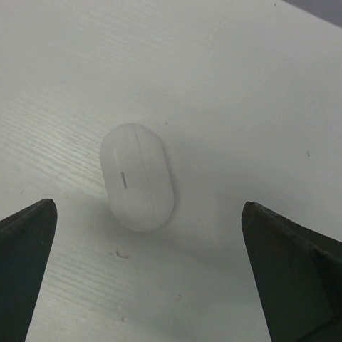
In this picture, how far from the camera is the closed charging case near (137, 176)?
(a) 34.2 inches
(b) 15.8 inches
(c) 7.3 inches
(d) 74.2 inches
(c)

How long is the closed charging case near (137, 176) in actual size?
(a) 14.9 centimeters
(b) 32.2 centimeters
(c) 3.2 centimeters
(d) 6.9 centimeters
(d)

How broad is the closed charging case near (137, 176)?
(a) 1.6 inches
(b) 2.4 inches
(a)

